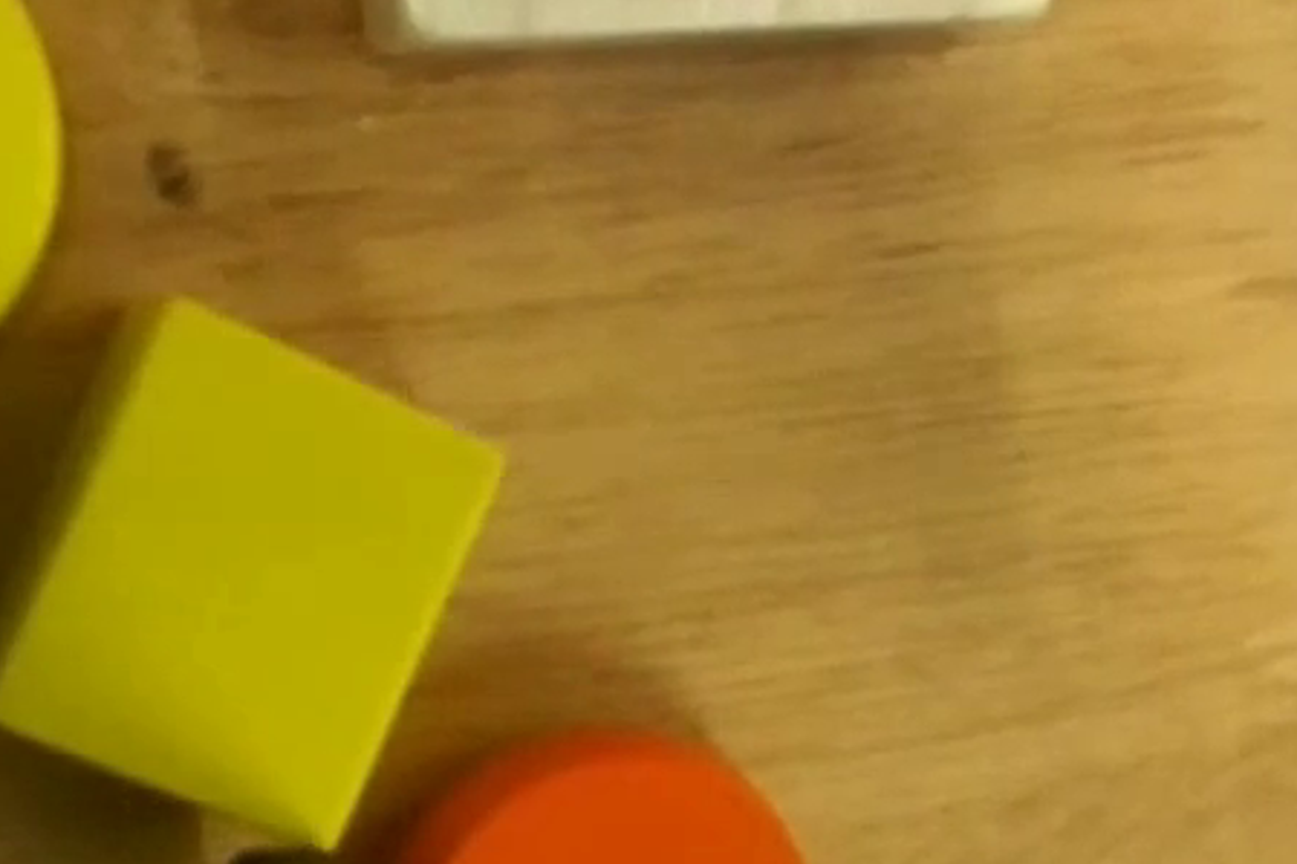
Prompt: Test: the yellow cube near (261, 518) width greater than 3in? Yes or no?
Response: No.

